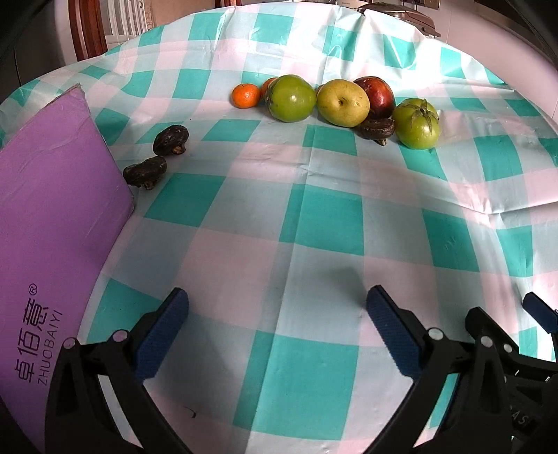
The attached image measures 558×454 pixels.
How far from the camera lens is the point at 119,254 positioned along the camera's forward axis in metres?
0.130

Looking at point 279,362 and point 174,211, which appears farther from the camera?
point 174,211

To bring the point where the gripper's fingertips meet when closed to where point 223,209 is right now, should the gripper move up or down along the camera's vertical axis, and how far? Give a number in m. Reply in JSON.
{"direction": "up", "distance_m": 0.049}

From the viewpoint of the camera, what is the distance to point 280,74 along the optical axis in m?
0.262

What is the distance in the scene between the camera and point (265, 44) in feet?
0.767

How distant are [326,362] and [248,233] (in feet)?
0.300

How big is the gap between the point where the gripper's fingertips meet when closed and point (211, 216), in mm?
68

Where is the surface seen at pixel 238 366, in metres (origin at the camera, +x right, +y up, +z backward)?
(-0.020, -0.069, -0.092)

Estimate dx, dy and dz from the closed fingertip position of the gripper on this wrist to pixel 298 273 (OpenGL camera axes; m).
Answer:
(0.012, 0.009, 0.007)

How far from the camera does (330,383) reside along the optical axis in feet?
0.280

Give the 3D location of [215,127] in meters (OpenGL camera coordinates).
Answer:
(-0.076, 0.125, -0.234)

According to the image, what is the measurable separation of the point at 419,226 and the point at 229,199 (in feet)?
0.490

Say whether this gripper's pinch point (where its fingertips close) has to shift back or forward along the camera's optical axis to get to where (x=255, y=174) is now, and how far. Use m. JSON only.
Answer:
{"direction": "forward", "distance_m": 0.046}

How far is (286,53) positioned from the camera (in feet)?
0.794

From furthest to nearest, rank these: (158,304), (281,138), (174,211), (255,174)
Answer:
1. (281,138)
2. (255,174)
3. (174,211)
4. (158,304)

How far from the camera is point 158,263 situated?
0.415 ft

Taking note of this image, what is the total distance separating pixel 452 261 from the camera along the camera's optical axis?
0.123m

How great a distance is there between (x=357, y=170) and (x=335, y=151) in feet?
0.105

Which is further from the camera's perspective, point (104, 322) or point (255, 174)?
point (255, 174)

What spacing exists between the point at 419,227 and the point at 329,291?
0.092 m

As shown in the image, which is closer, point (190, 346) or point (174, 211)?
point (190, 346)

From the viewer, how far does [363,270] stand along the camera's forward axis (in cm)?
12.4

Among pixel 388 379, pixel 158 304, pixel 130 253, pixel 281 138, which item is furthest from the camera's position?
pixel 281 138

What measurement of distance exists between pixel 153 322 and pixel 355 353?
0.098 m

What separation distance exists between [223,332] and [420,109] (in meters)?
0.276

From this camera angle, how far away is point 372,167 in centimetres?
18.3

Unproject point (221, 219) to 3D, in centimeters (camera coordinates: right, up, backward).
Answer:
(-4.0, 0.7, -14.8)
